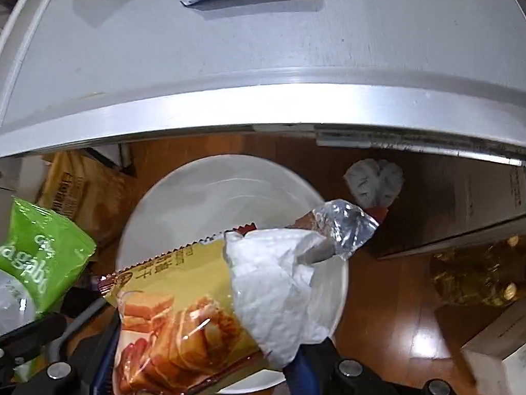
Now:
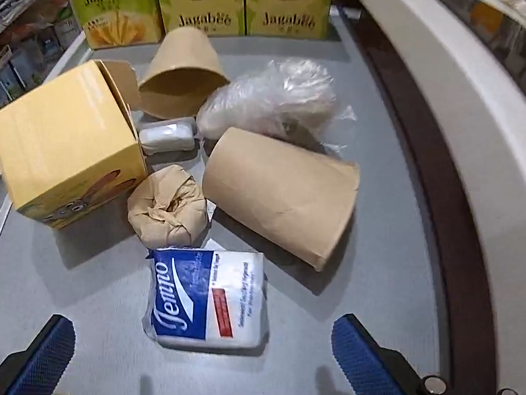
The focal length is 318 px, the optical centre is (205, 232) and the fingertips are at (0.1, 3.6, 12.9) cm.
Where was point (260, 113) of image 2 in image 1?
out of view
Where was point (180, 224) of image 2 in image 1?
out of view
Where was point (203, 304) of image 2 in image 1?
out of view
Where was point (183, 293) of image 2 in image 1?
out of view
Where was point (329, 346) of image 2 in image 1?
out of view
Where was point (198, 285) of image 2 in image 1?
out of view
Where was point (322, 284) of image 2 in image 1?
out of view
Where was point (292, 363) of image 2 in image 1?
[358, 3]
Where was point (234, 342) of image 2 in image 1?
out of view
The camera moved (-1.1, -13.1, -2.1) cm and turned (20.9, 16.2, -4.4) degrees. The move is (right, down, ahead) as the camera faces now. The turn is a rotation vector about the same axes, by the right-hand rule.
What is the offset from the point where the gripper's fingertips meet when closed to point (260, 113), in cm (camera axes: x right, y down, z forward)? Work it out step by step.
Same point in image 1: out of view, so can't triangulate
Estimated depth ≈ 19.2 cm
Right of the camera ≈ 3.5 cm
Down from the camera ≈ -7.7 cm
From the fingertips = (right, down, depth) − fingertips = (3.5, -7.7, 19.2) − (0.1, 3.6, 12.9) = (3.4, -11.3, 6.3) cm
Between the fingers? no
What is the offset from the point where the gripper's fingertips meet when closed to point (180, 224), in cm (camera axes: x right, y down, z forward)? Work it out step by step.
Same point in image 1: out of view, so can't triangulate
Estimated depth ≈ 19.7 cm
Right of the camera = (x − centre x) × depth ÷ focal length = (180 − 205) × 19.7 ÷ 318 = -1.5 cm
Down from the camera = (y − centre y) × depth ÷ focal length = (224 − 232) × 19.7 ÷ 318 = -0.5 cm
From the fingertips = (right, down, depth) − fingertips = (-1.5, -0.5, 19.7) − (0.1, 3.6, 12.9) = (-1.6, -4.1, 6.8) cm
Between the fingers? no
